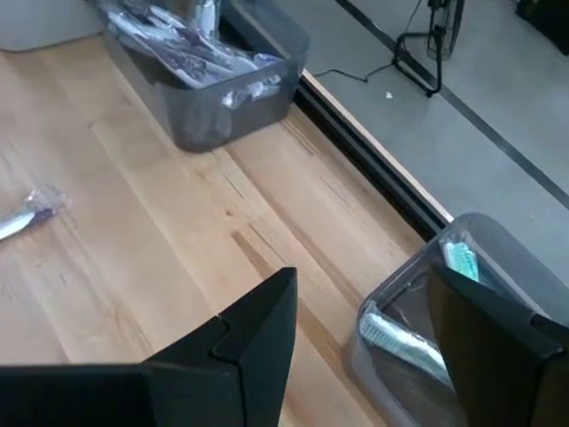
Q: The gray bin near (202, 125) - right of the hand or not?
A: no
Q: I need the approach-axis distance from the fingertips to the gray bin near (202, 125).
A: 0.234 m
